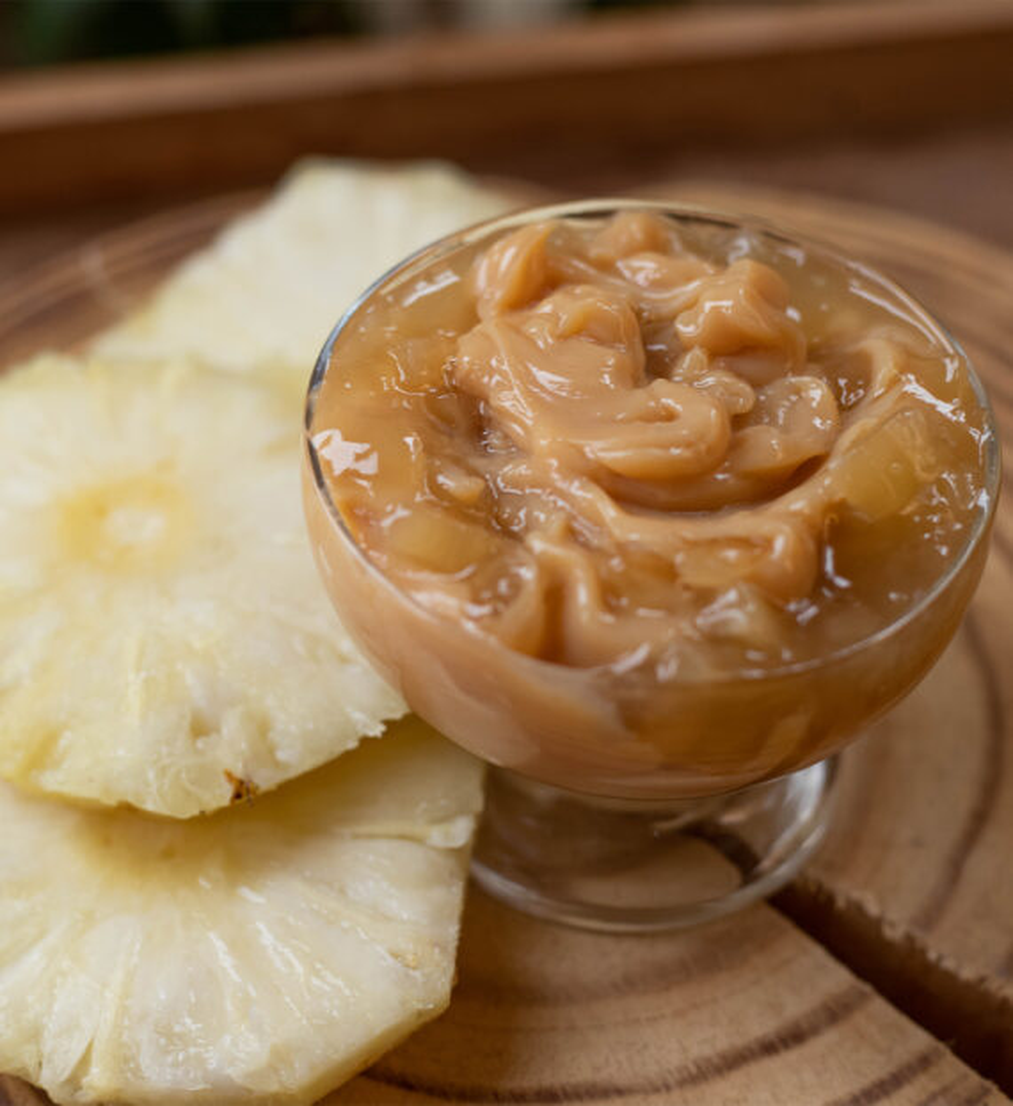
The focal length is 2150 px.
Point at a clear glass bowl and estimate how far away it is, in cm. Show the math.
Pixel: (683, 740)
Edges: (342, 319), (784, 879)
Size in pixels = √((784 - 342)² + (879 - 319)²) = 713 px
Real size ≈ 9.6 cm
Distance from the camera = focal length × real size / size in pixels = 2150 × 9.6 / 713 = 28.9 cm
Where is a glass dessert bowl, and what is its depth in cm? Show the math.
Pixel: (646, 537)
Edges: (587, 201), (709, 916)
Size in pixels = √((709 - 587)² + (916 - 201)²) = 725 px
Real size ≈ 9.5 cm
Distance from the camera = focal length × real size / size in pixels = 2150 × 9.5 / 725 = 28.2 cm
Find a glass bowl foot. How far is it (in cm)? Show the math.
Pixel: (646, 850)
Edges: (471, 865), (823, 833)
Size in pixels = √((823 - 471)² + (865 - 833)²) = 353 px
Real size ≈ 5.4 cm
Distance from the camera = focal length × real size / size in pixels = 2150 × 5.4 / 353 = 32.9 cm
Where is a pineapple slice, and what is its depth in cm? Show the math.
Pixel: (297, 265)
Edges: (102, 354), (464, 176)
Size in pixels = √((464 - 102)² + (354 - 176)²) = 403 px
Real size ≈ 7.5 cm
Distance from the camera = focal length × real size / size in pixels = 2150 × 7.5 / 403 = 40.0 cm
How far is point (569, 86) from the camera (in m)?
0.478
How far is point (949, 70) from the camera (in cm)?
48.7
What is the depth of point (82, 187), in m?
0.468
